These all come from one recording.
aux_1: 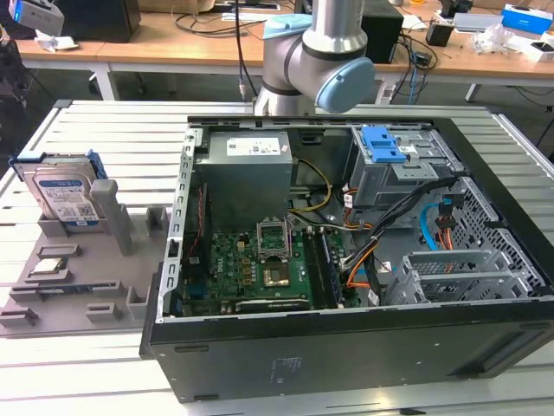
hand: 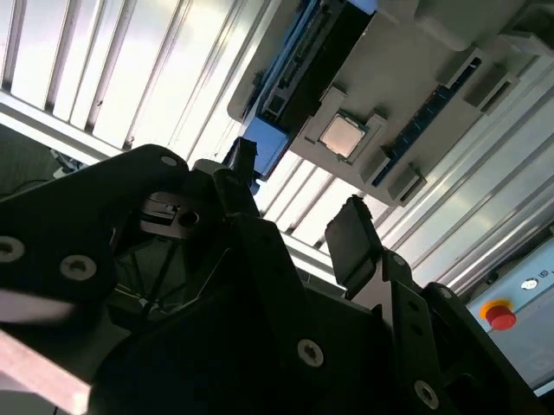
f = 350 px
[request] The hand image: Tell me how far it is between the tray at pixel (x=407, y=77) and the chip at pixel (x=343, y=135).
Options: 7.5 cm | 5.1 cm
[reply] 7.5 cm
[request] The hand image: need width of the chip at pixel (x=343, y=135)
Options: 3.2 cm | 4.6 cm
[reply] 3.2 cm
